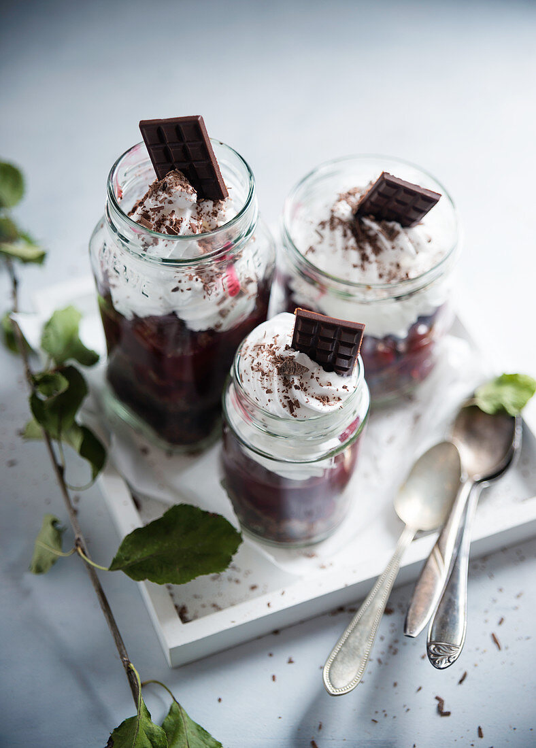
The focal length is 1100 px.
Relative to the camera, the swirl of whipped cream at pixel x=371, y=262 sits at a depth of fifty centimetres.
Measured from the camera, the chocolate bar piece at pixel x=184, y=154 is forty-five centimetres away.
Seen from the camera, the leafy twig lies at a depth of fifty-two centimetres.
The straight-line distance between the chocolate bar piece at pixel x=184, y=154 and the dessert in jar at pixel x=177, y=278 is five centimetres.
The spoon bowl at pixel x=430, y=487 sits fifty-two centimetres from the camera.
